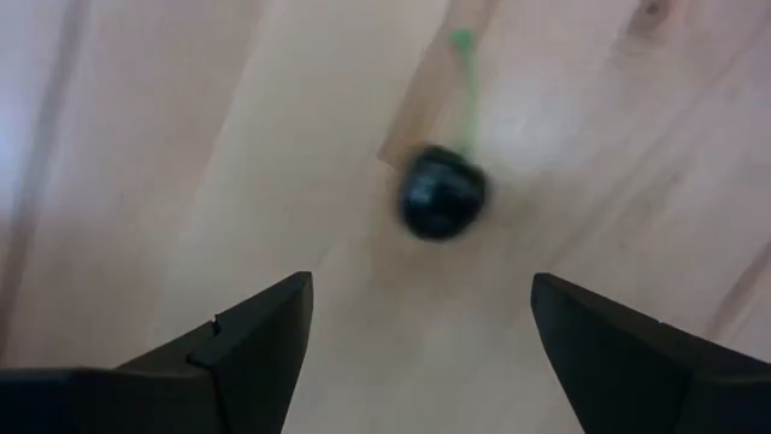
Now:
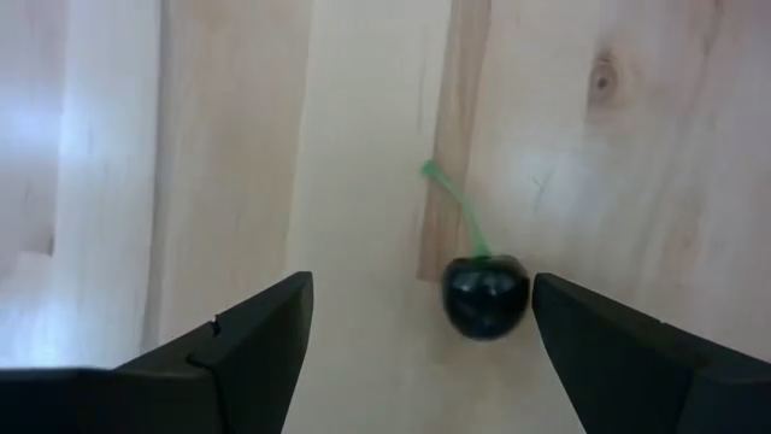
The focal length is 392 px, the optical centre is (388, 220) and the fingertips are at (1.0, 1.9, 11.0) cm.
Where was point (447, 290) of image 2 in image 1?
[406, 175]
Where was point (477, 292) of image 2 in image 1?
[435, 187]
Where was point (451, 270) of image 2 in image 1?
[417, 156]
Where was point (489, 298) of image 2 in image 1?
[446, 198]
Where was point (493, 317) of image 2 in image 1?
[445, 217]
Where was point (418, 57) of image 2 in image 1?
out of view
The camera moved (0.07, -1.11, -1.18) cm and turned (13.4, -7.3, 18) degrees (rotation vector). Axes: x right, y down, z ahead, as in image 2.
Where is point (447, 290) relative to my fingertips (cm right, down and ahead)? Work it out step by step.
In image 1: (406, 175)
Lens distortion: small
Without the rotation = (406, 175) rotated by (-13.4, 7.3, -18) degrees = (455, 254)
Disparity in y = 254 - 290 = -36 px
Pixels from centre = 254 - 220 = 34 px
Depth = (focal length × move down - pixels from centre × move ahead) / disparity = (392 × (-1.11) - 34 × (-1.18)) / (-36) = (-435.12 - (-40.12)) / (-36) = -395 / (-36) = 11.0 cm
Right of the camera = (x - centre x) × depth / focal length = (447 - 388) × 11.0 / 392 = 1.7 cm
Down from the camera = (y - centre y) × depth / focal length = (290 - 220) × 11.0 / 392 = 2.0 cm
From the fingertips = (right, down, depth) - fingertips = (1.7, 2.0, 11.0) - (1.0, 1.9, 11.0) = (0.7, 0.1, 0.0) cm
Between the fingers? yes
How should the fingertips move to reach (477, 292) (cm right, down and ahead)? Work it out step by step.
In image 1: (435, 187)
Lens distortion: small
Without the rotation = (435, 187) rotated by (-13.4, 7.3, -18) degrees = (488, 257)
Disparity in y = 257 - 292 = -35 px
Pixels from centre = 257 - 220 = 37 px
Depth = (focal length × move down - pixels from centre × move ahead) / disparity = (392 × (-1.11) - 37 × (-1.18)) / (-35) = (-435.12 - (-43.66)) / (-35) = -391.46 / (-35) = 11.2 cm
Right of the camera = (x - centre x) × depth / focal length = (477 - 388) × 11.2 / 392 = 2.5 cm
Down from the camera = (y - centre y) × depth / focal length = (292 - 220) × 11.2 / 392 = 2.1 cm
From the fingertips = (right, down, depth) - fingertips = (2.5, 2.1, 11.2) - (1.0, 1.9, 11.0) = (1.5, 0.2, 0.2) cm
Between the fingers? yes
